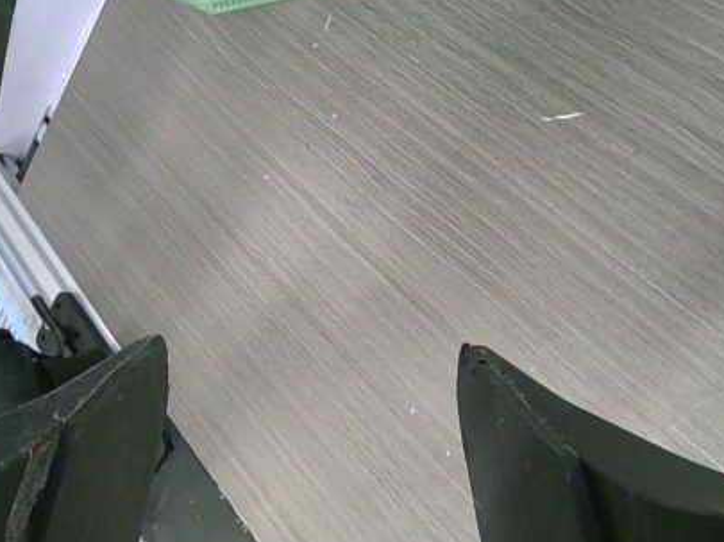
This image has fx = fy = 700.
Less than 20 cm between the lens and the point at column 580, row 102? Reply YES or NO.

NO

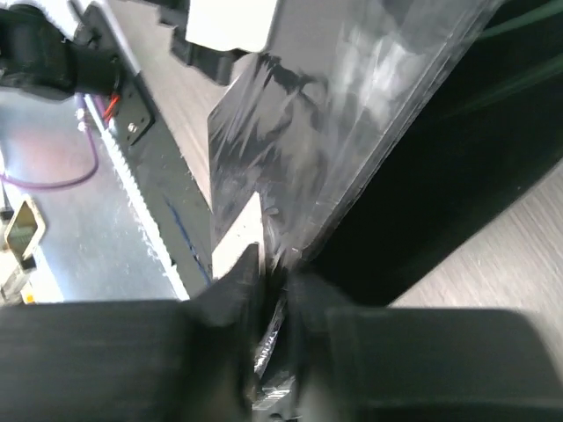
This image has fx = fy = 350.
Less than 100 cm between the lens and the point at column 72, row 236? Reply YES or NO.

YES

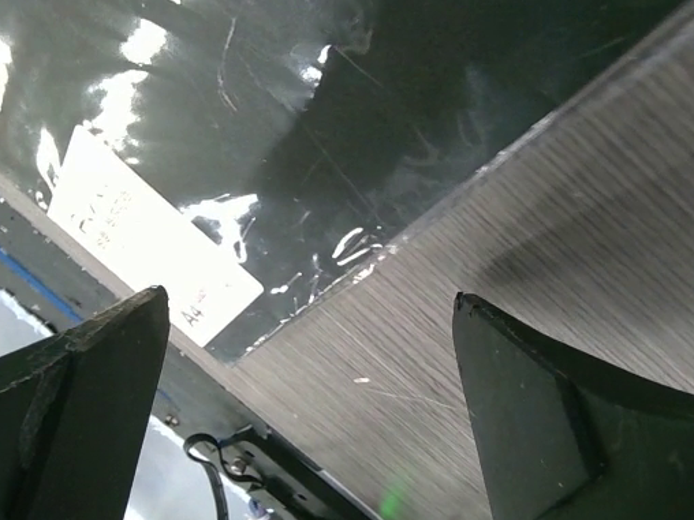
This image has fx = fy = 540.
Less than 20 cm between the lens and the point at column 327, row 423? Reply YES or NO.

NO

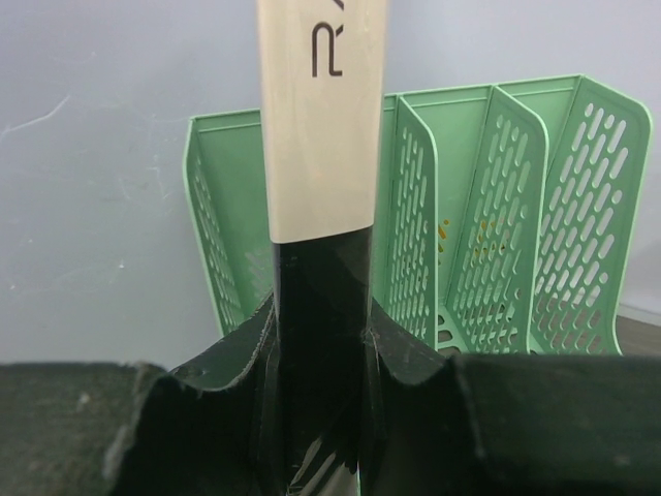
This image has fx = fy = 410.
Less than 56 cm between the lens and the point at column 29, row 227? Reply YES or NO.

YES

